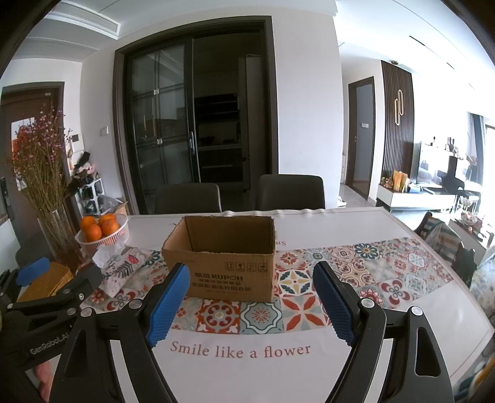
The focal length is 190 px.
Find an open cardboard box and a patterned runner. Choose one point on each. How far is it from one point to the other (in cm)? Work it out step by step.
Open cardboard box: pixel (221, 260), depth: about 35.4 cm
Patterned runner: pixel (355, 279), depth: about 44.4 cm
Difference in the image plane: about 35.6 cm
Depth difference = 44.4 - 35.4 = 9.0 cm
Straight-line distance = sqrt(difference in the image plane^2 + depth difference^2) = sqrt(35.6^2 + 9.0^2) = 36.7 cm
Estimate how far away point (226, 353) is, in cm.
29.1
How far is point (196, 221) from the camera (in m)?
0.49
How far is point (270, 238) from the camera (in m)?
0.49
